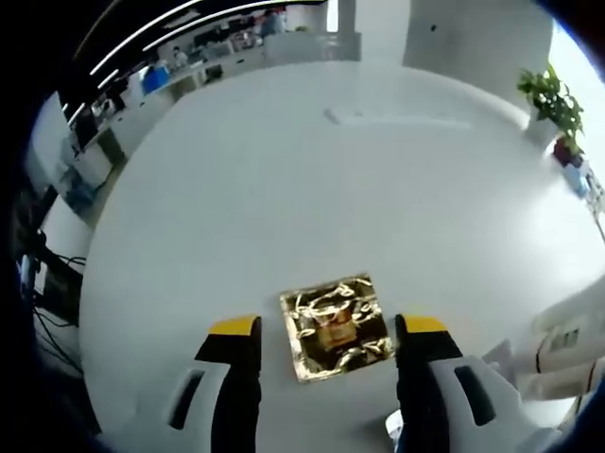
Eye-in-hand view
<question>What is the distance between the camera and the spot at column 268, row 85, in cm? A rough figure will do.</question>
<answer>Its depth is about 39 cm.</answer>
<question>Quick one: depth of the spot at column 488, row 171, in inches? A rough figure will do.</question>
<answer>That's 8 in.</answer>
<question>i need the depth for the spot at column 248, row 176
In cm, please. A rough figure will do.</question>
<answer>Roughly 20 cm from the viewpoint.</answer>
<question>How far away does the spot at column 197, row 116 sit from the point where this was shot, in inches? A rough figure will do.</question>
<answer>About 13 in from the camera.</answer>
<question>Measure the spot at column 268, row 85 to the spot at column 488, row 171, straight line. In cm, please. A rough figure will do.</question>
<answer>I'd say 50 cm.</answer>
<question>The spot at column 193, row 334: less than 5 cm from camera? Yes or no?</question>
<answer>No</answer>
